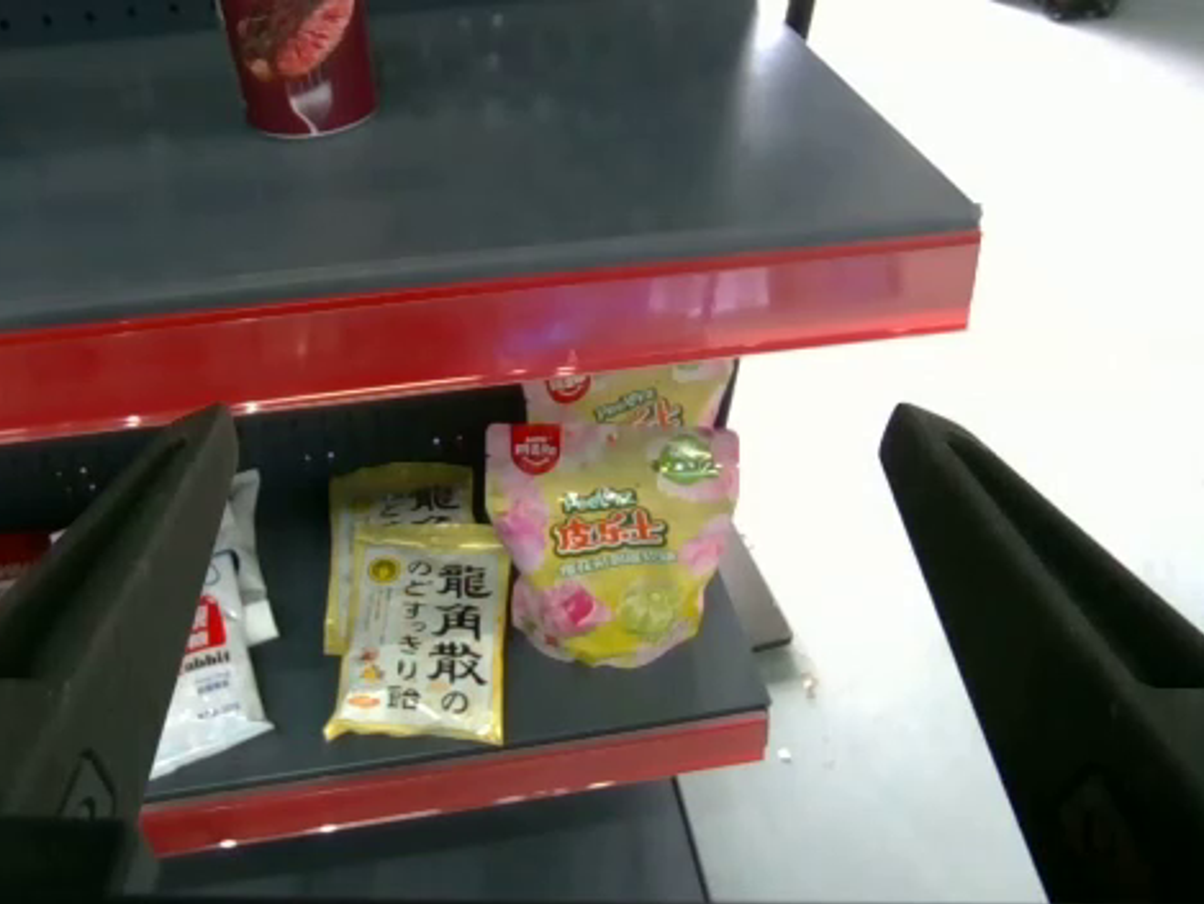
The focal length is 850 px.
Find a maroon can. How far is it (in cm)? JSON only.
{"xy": [296, 37], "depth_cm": 37.1}
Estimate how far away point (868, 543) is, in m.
1.400
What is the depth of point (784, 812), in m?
1.117
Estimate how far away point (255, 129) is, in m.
0.416
